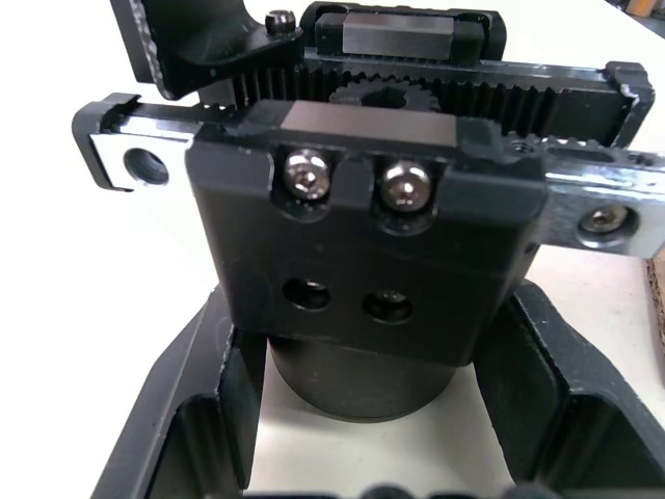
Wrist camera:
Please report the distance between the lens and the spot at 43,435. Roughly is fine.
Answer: ~3 inches
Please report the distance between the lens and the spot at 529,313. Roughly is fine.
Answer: ~3 inches
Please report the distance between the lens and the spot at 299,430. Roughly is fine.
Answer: ~4 inches
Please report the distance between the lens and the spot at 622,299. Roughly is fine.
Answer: ~4 inches
